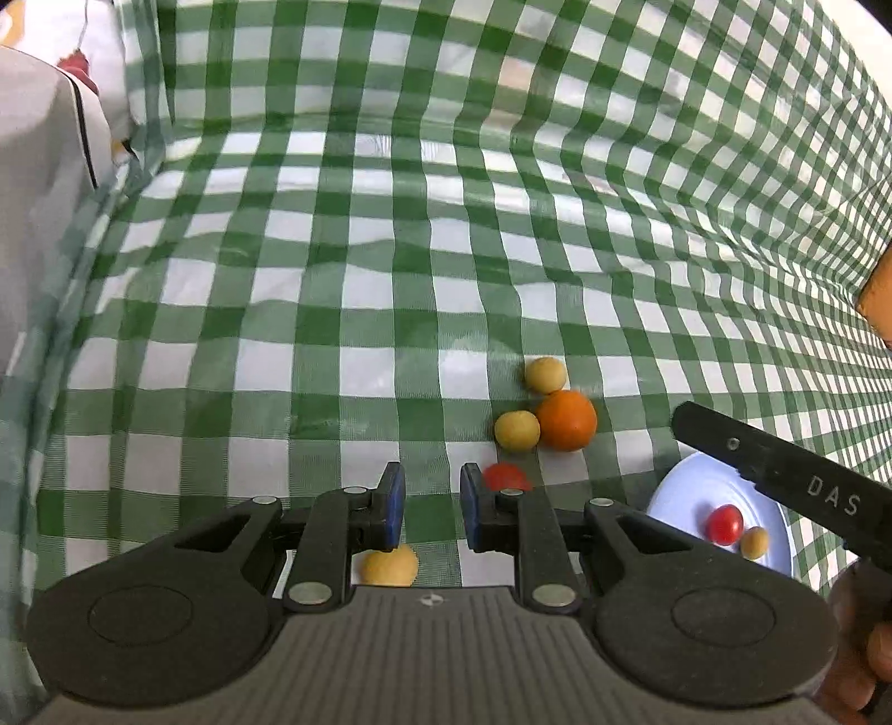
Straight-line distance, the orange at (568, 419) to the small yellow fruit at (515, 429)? 3.3 centimetres
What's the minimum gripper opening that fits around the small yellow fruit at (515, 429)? 2.8 centimetres
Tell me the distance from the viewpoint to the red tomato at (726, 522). 23.4 centimetres
